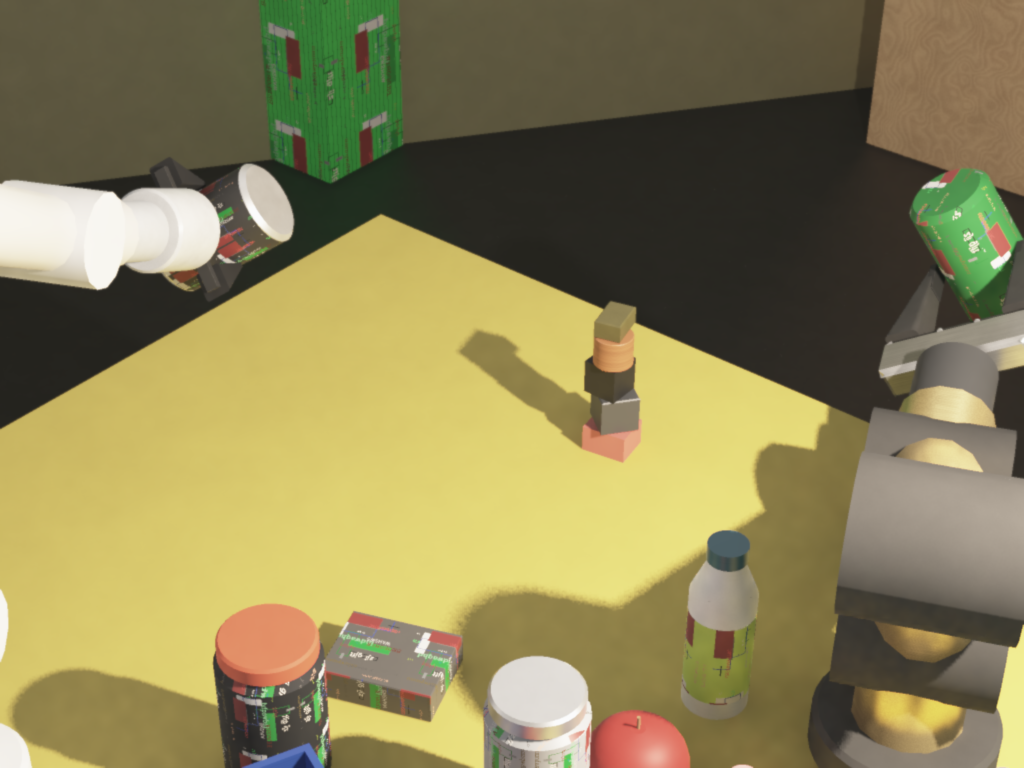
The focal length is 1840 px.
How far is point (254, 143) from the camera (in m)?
3.731
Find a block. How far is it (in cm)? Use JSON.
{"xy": [616, 414], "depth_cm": 158.2}
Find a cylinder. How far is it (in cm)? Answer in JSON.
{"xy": [614, 353], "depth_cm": 154.4}
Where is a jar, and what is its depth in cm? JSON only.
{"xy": [537, 716], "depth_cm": 116.3}
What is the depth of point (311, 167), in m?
3.686
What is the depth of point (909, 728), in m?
1.261
